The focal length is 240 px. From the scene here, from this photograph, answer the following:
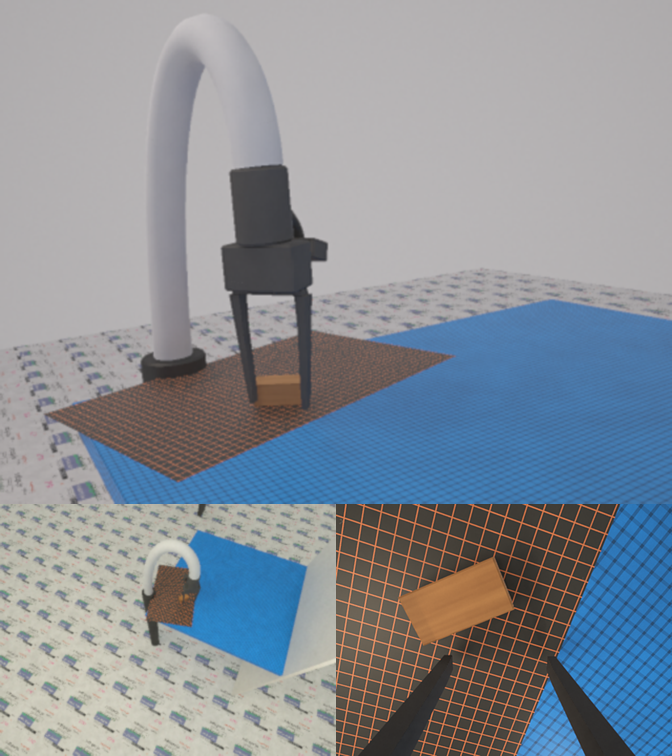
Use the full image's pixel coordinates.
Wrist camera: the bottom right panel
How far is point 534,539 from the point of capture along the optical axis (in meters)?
0.15

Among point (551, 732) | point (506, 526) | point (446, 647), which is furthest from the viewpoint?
point (551, 732)

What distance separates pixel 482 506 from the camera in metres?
0.15

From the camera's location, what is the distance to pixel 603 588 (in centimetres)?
16.1

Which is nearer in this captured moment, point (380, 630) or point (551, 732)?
point (380, 630)

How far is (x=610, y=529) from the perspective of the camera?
0.15 metres

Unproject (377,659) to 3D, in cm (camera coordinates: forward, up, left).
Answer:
(17.2, -2.1, 8.9)

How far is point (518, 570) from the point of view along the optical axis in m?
0.16

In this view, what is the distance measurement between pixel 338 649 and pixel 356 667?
1.7 cm

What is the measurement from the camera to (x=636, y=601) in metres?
0.16

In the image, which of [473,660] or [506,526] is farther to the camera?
[473,660]

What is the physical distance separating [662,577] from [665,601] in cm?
1.7

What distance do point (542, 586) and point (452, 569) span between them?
2.33 inches

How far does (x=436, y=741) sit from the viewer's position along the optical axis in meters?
0.19

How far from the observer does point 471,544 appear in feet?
0.50

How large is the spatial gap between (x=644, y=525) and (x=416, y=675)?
18.0cm

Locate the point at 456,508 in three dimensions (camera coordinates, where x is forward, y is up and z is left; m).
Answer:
(0.146, 0.073, 0.028)

